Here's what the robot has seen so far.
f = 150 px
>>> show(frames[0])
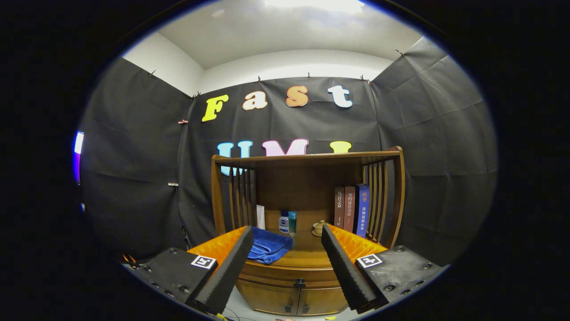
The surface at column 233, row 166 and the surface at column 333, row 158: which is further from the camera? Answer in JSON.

{"value": "surface at column 233, row 166"}

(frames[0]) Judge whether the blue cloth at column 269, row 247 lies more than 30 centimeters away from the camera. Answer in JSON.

{"value": true}

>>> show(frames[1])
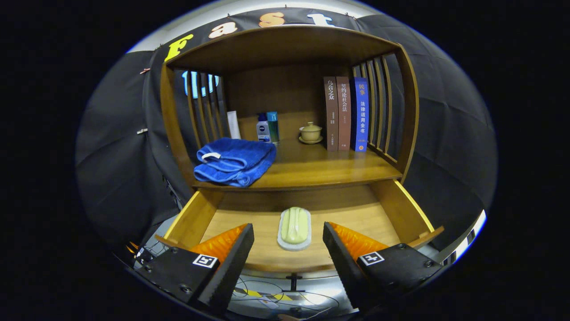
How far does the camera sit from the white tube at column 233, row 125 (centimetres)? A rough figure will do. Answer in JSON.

{"value_cm": 48}

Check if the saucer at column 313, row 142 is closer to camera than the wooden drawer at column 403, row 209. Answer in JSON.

{"value": false}

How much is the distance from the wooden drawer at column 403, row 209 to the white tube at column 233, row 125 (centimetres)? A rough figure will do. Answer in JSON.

{"value_cm": 59}

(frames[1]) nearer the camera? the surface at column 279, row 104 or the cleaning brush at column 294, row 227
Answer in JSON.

{"value": "cleaning brush at column 294, row 227"}

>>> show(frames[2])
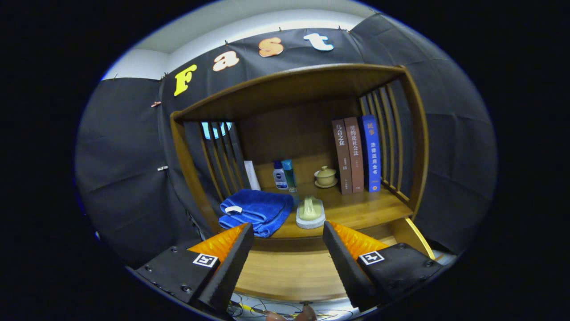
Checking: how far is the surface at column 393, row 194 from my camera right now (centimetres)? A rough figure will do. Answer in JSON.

{"value_cm": 35}

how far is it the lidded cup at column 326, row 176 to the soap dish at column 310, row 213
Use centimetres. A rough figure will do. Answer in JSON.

{"value_cm": 21}

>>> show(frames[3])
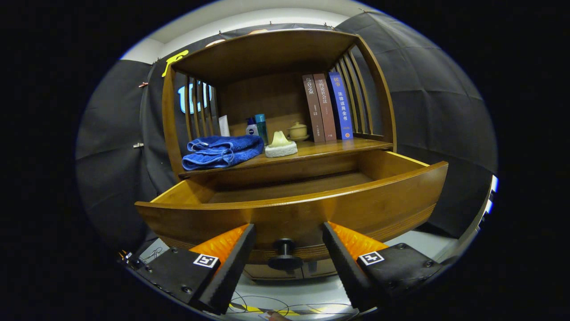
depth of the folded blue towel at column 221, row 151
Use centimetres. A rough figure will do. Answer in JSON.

{"value_cm": 30}

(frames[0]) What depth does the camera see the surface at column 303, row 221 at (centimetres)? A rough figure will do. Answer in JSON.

{"value_cm": 68}

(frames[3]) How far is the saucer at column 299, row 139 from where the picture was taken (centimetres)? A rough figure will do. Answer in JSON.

{"value_cm": 52}

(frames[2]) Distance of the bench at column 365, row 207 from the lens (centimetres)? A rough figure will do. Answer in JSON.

{"value_cm": 34}

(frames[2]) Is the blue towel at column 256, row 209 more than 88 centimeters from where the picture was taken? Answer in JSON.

{"value": false}

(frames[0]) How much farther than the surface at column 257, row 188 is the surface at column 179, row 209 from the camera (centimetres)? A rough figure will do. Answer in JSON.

{"value_cm": 26}

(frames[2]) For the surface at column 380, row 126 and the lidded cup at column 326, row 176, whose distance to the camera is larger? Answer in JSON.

{"value": "lidded cup at column 326, row 176"}

